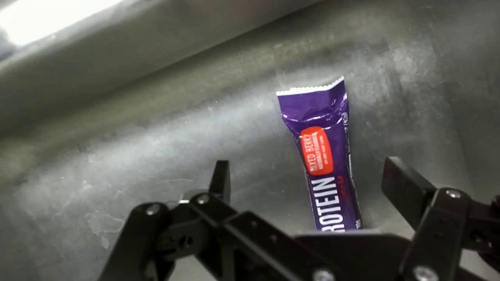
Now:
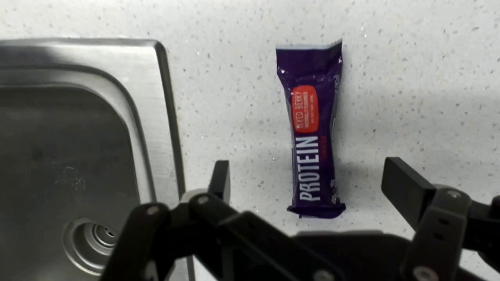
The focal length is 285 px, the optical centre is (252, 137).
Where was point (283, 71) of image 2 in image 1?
moved
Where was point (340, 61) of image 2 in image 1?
moved
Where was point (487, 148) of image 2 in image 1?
out of view
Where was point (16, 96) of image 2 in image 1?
[122, 122]
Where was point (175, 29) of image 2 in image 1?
out of view
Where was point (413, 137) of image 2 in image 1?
out of view
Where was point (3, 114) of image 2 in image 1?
[104, 162]
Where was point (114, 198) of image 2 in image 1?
hidden
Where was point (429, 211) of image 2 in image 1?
on the gripper
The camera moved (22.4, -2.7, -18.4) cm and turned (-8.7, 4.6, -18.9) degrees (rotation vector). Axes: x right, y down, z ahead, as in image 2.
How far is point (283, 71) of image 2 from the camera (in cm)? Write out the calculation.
Same point in image 1: it moved, so can't triangulate
Depth by eye: about 21.3 cm
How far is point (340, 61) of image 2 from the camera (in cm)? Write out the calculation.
Same point in image 1: it moved, so can't triangulate
Depth by eye: about 20.7 cm
